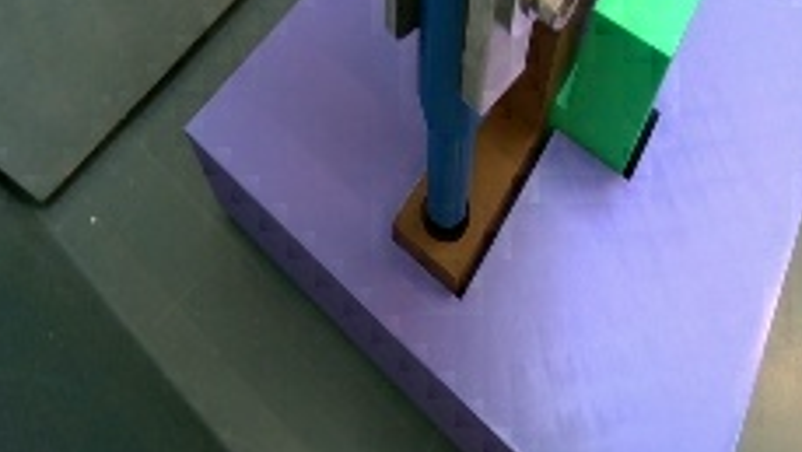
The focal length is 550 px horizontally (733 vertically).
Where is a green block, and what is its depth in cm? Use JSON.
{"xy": [639, 22], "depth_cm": 19.2}
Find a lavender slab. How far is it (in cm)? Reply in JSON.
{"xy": [600, 362], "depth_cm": 19.7}
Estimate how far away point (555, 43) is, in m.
0.194
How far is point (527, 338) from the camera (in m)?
0.201
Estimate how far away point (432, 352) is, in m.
0.199
